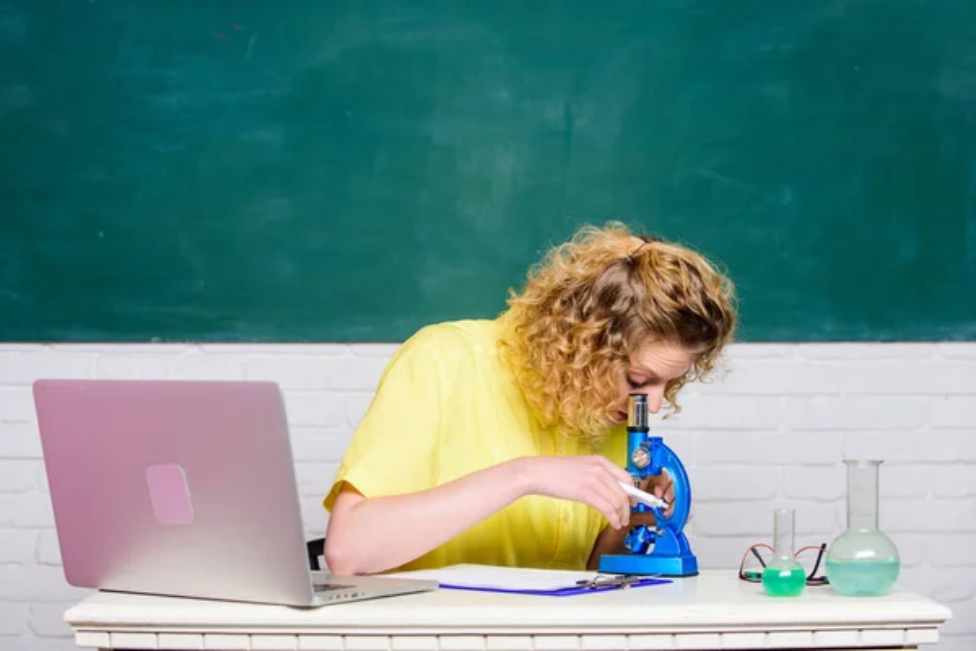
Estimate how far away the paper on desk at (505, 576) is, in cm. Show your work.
Edges: (394, 572), (578, 580)
Physical size: about 25.1 cm
Size in pixels = sqrt((578 - 394)^2 + (580 - 572)^2) = 184 px
Focal length: about 1270 px
Depth = focal length * physical size / size in pixels = 1270 * 25.1 / 184 = 173.2 cm
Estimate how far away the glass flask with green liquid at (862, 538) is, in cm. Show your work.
Edges: (862, 459), (862, 596)
Physical size: about 17.3 cm
Size in pixels = 596 - 459 = 137 px
Depth = focal length * physical size / size in pixels = 1270 * 17.3 / 137 = 160.4 cm
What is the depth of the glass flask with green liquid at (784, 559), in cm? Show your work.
Edges: (783, 508), (783, 597)
Physical size: about 11.1 cm
Size in pixels = 597 - 508 = 89 px
Depth = focal length * physical size / size in pixels = 1270 * 11.1 / 89 = 158.4 cm
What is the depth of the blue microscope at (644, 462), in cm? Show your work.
Edges: (645, 394), (612, 573)
Physical size: about 27.0 cm
Size in pixels = sqrt((645 - 612)^2 + (573 - 394)^2) = 182 px
Depth = focal length * physical size / size in pixels = 1270 * 27.0 / 182 = 188.4 cm
